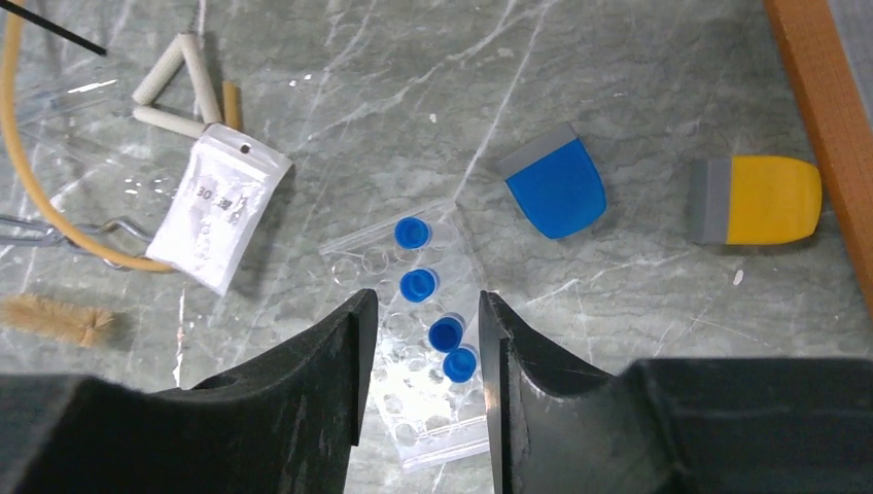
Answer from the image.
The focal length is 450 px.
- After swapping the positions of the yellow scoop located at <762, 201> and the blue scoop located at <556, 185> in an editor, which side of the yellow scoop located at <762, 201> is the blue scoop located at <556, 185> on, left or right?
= right
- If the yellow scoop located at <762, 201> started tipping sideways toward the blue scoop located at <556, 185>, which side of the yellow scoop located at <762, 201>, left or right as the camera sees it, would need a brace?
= left
